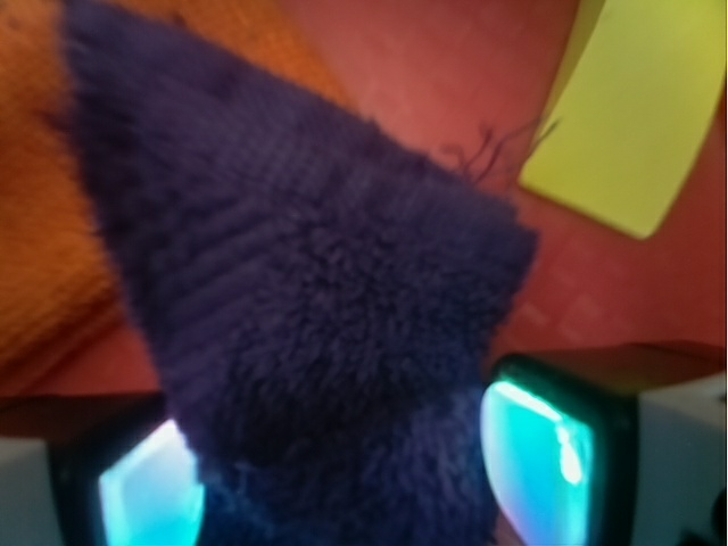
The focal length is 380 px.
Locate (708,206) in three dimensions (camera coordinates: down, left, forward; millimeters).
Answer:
(-16, -80, 75)

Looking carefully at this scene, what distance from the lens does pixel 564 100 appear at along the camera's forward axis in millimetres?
74

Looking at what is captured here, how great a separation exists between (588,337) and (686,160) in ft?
0.14

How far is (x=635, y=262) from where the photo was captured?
7.5 cm

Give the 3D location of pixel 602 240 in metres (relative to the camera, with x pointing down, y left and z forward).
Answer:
(-0.008, -0.054, 0.076)

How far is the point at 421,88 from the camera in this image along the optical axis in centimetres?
7.8

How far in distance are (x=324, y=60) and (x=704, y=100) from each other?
8.2cm

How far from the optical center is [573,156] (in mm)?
75

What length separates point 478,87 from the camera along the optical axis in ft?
0.25

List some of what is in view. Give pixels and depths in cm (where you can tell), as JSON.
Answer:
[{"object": "orange cloth", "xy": [47, 228]}, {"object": "yellow wedge block", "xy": [631, 114], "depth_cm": 7.3}]

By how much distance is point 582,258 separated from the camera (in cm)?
7.6

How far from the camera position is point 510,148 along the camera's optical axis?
7.7cm

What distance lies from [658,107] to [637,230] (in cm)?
2.6

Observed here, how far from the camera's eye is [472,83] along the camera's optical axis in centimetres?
7.7

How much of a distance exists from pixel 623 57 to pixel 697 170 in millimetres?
30
